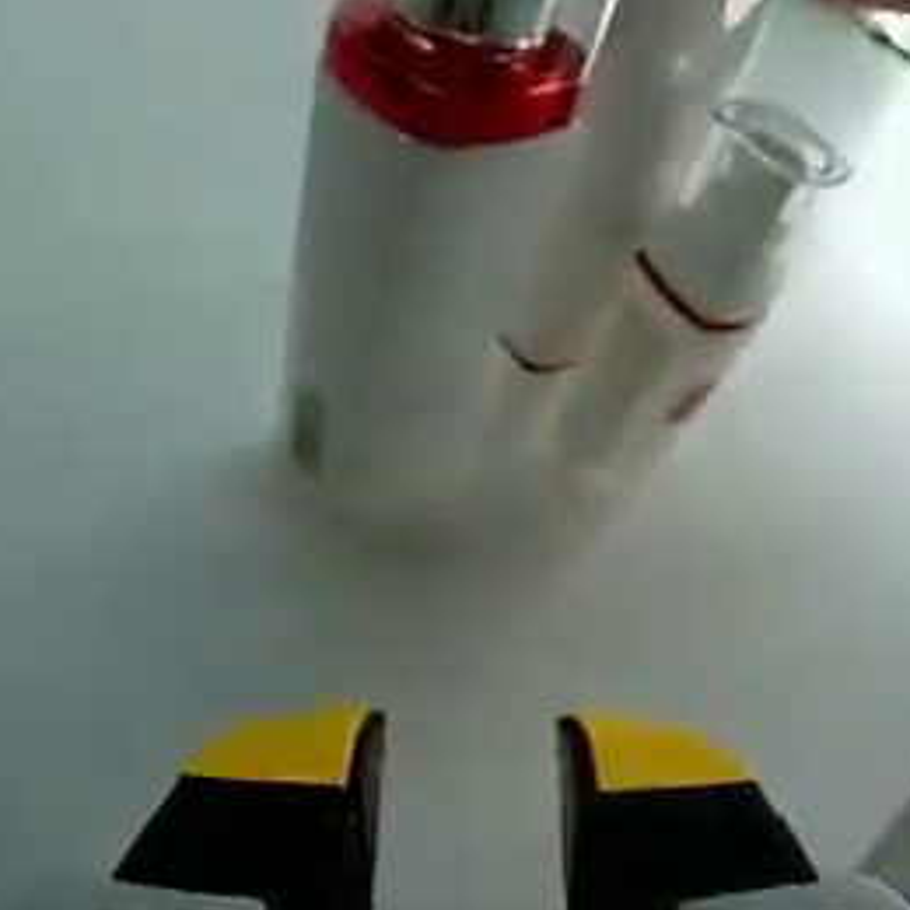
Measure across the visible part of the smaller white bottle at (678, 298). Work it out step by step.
Actual size ≈ 3.2 cm
Edge pixels: (626, 269), (748, 339)
Size in pixels = √((748 - 626)² + (339 - 269)²) = 141 px
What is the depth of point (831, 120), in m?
0.490
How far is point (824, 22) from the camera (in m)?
0.726
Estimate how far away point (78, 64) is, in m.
0.315
